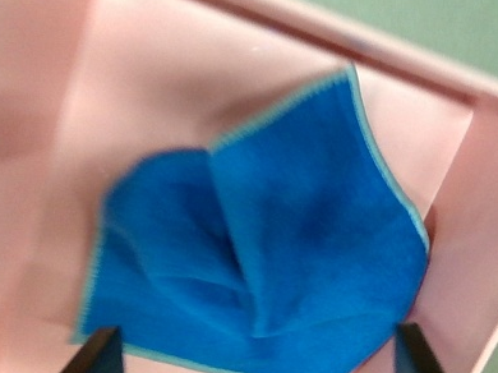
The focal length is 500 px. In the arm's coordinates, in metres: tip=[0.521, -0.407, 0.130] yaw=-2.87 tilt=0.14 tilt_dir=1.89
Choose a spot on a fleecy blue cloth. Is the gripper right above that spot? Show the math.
Fleecy blue cloth: at (259, 257)
Going straight down, the gripper lands at: (269, 212)
Offset right in the picture ≈ -0.006 m
Offset up in the picture ≈ -0.025 m
Picture right, in the arm's axes = (cos(yaw), sin(yaw)) = (cos(-2.87), sin(-2.87)) = (-0.963, -0.268)
Picture up, in the arm's axes = (-sin(yaw), cos(yaw)) = (0.268, -0.963)
Move = offset right * picture right + offset up * picture up = -0.006 * (-0.963, -0.268) + (-0.025) * (0.268, -0.963) = (-0.001, 0.026) m
Goal = tip + move = (0.521, -0.407) + (-0.001, 0.026) = (0.520, -0.381) m
Distance to move = sqrt((-0.001)^2 + 0.026^2) = 0.026 m
Lined up (within 0.02 m)? 0.026 >= 0.02, so no
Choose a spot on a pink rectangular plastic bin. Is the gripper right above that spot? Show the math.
Pink rectangular plastic bin: at (98, 49)
Going straight down, the gripper lands at: (269, 212)
Offset right in the picture ≈ -0.091 m
Offset up in the picture ≈ 0.087 m
Picture right, in the arm's axes = (cos(yaw), sin(yaw)) = (cos(-2.87), sin(-2.87)) = (-0.963, -0.268)
Picture up, in the arm's axes = (-sin(yaw), cos(yaw)) = (0.268, -0.963)
Move = offset right * picture right + offset up * picture up = -0.091 * (-0.963, -0.268) + 0.087 * (0.268, -0.963) = (0.111, -0.059) m
Goal = tip + move = (0.521, -0.407) + (0.111, -0.059) = (0.632, -0.466) m
Distance to move = sqrt(0.111^2 + (-0.059)^2) = 0.126 m
Lined up (within 0.02 m)? 0.126 >= 0.02, so no
